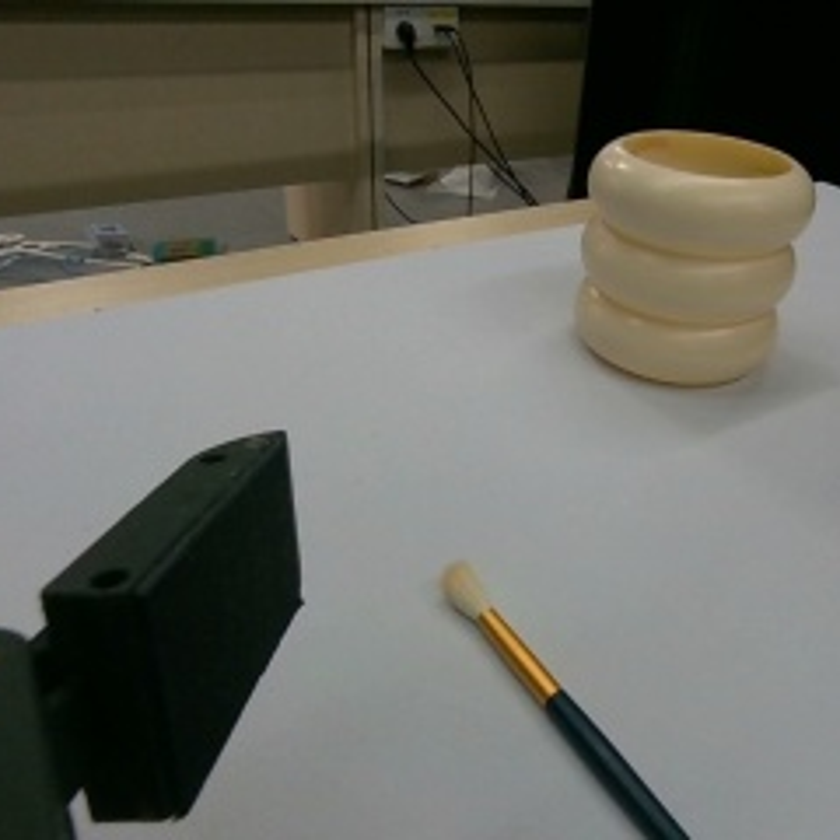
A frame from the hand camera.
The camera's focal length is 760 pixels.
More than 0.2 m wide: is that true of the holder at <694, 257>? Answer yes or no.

no

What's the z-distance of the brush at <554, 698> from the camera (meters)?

Its depth is about 0.210 m.

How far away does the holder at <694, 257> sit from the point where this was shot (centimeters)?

The holder at <694, 257> sits about 32.8 cm away.

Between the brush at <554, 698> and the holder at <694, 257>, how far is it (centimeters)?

~20.0 cm

